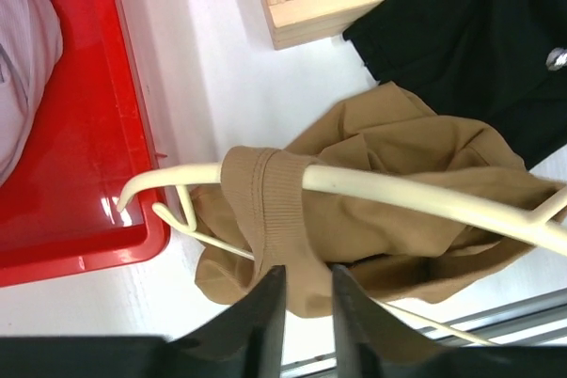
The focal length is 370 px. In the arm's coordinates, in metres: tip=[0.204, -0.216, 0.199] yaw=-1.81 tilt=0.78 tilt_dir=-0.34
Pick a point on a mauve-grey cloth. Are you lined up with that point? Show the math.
Mauve-grey cloth: at (30, 27)
Where the gripper would land, going straight down: (303, 260)
Offset right in the image ≈ -0.193 m
Offset up in the image ≈ 0.158 m
Image right, in the arm's axes = (cos(yaw), sin(yaw)) = (cos(-1.81), sin(-1.81)) = (-0.237, -0.972)
Image up, in the arm's axes = (-sin(yaw), cos(yaw)) = (0.972, -0.237)
Move = offset right × image right + offset up × image up = -0.193 × (-0.237, -0.972) + 0.158 × (0.972, -0.237) = (0.199, 0.150) m
New position = tip + move = (0.204, -0.216) + (0.199, 0.150) = (0.403, -0.066) m
Length of the move = √(0.199² + 0.150²) = 0.249 m
Lined up (within 0.02 m)? 0.249 ≥ 0.02, so no
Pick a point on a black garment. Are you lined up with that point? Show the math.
Black garment: at (471, 55)
Where the gripper would land, going straight down: (303, 260)
Offset right in the image ≈ 0.152 m
Offset up in the image ≈ 0.145 m
Image right, in the arm's axes = (cos(yaw), sin(yaw)) = (cos(-1.81), sin(-1.81)) = (-0.237, -0.972)
Image up, in the arm's axes = (-sin(yaw), cos(yaw)) = (0.972, -0.237)
Move = offset right × image right + offset up × image up = 0.152 × (-0.237, -0.972) + 0.145 × (0.972, -0.237) = (0.105, -0.182) m
New position = tip + move = (0.204, -0.216) + (0.105, -0.182) = (0.309, -0.398) m
Length of the move = √(0.105² + (-0.182)²) = 0.210 m
Lined up (within 0.02 m)? 0.210 ≥ 0.02, so no
